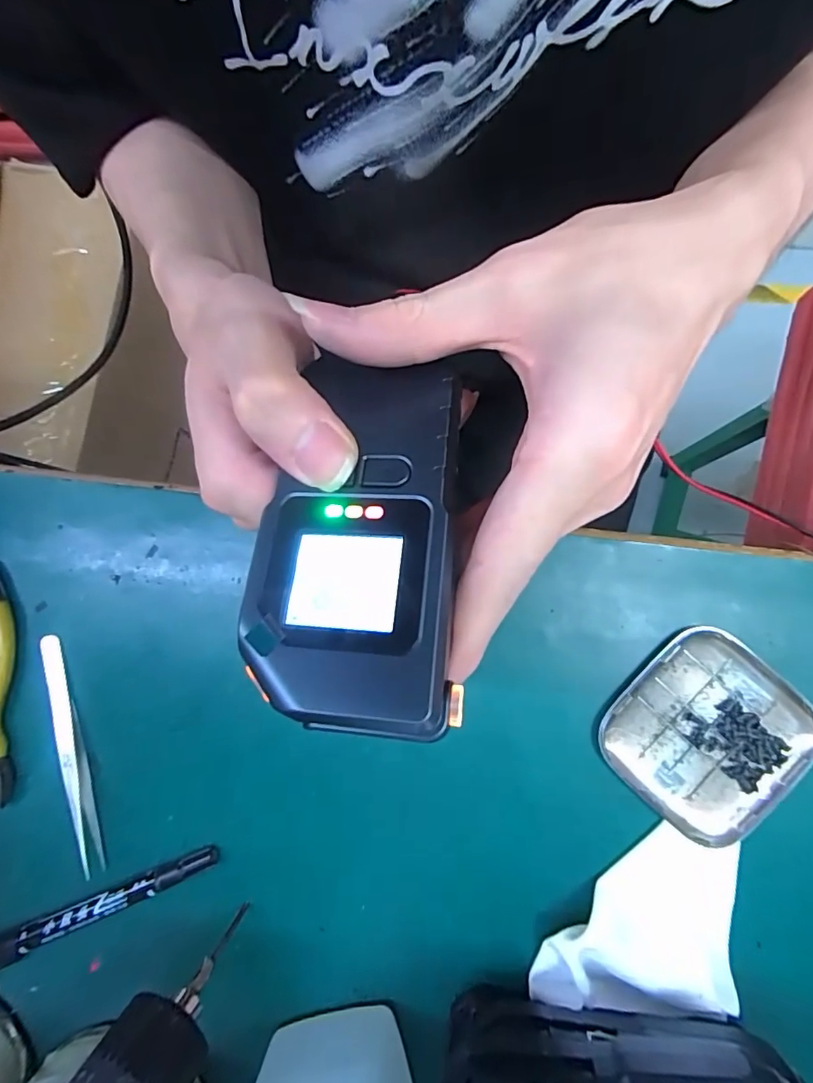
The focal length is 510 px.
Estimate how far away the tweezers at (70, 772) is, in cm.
23.0
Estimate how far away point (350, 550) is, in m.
0.132
